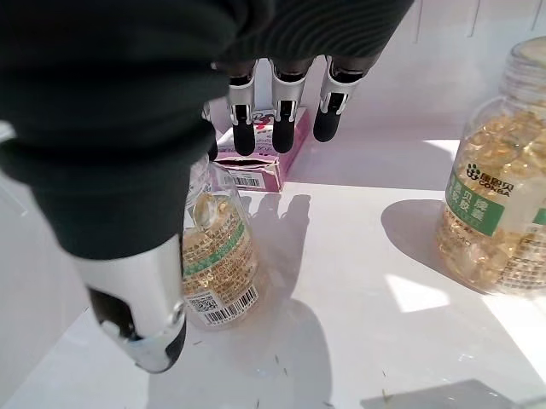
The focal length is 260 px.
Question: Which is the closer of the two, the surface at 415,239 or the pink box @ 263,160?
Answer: The surface at 415,239

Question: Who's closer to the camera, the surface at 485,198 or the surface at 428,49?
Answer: The surface at 485,198

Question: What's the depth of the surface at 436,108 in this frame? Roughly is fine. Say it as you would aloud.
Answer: Twenty-seven centimetres

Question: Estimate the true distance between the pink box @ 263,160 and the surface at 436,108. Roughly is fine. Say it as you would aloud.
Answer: Nineteen centimetres

